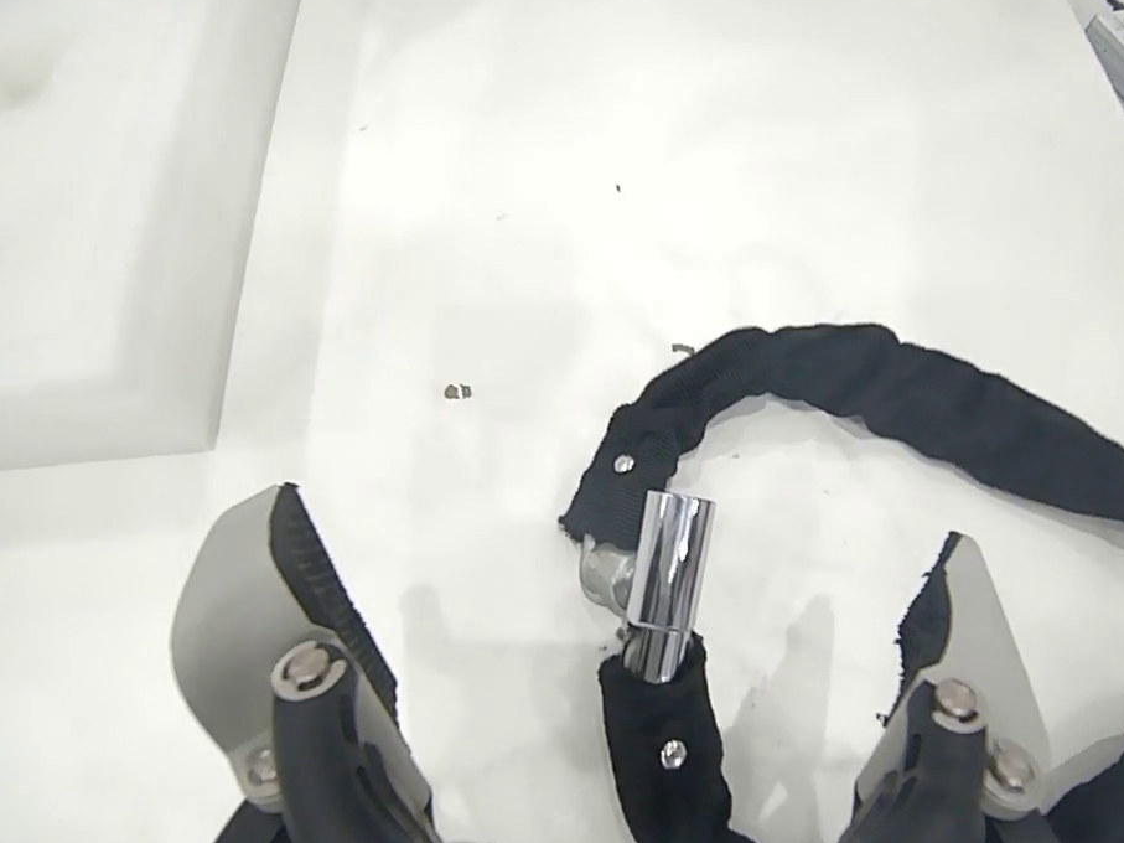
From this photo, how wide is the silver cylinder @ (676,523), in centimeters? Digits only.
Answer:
1.7
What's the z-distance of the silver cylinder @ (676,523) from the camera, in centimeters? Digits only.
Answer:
14.9
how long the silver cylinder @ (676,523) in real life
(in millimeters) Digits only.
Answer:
47
